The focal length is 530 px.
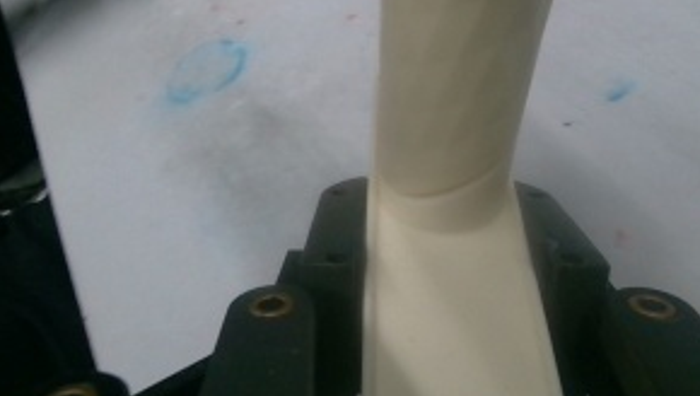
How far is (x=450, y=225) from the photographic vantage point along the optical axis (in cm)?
9.1

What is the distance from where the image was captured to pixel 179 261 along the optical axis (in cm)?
23.1

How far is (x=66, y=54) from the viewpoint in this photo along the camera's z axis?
363mm

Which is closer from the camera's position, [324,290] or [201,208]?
[324,290]

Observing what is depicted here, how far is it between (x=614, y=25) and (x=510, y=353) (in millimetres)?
184

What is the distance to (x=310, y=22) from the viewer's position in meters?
0.28

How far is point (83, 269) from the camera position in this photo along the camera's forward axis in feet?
0.83

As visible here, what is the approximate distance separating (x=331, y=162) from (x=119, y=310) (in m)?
0.11

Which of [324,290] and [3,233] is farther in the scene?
[3,233]

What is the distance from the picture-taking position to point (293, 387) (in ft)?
0.19

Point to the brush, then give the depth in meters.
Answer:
[459,160], 0.087 meters

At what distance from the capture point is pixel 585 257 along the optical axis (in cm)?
7.8

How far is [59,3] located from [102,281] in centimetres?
26.3

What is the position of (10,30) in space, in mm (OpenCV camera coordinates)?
(-254, -126, 415)

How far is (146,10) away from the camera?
353 millimetres

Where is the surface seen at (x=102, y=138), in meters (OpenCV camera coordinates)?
(-0.135, -0.032, 0.299)

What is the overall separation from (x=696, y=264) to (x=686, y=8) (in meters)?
0.11

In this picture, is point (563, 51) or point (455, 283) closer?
point (455, 283)
